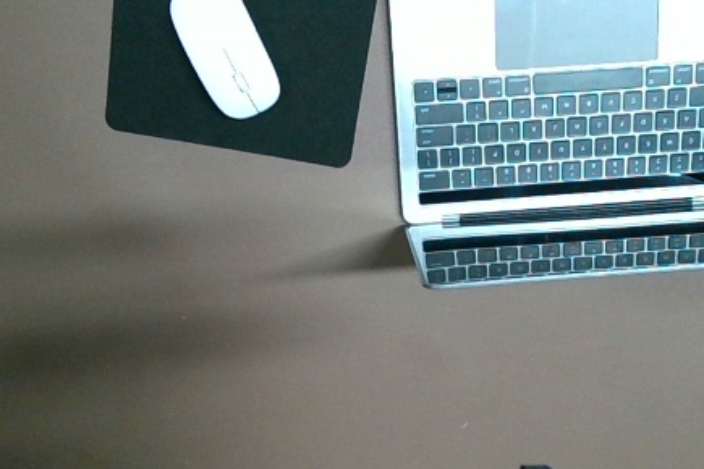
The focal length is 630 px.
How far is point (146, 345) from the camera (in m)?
0.567
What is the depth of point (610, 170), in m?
0.534
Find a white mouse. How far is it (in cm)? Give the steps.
Pixel: (216, 28)
Edge pixels: (191, 63), (256, 31)
Size in the image = √((256 - 191)² + (63 - 31)²) = 72 px
Physical size ≈ 5.7 cm
Distance = focal length × physical size / size in the image = 630 × 5.7 / 72 = 49.9 cm
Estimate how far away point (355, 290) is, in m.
0.560
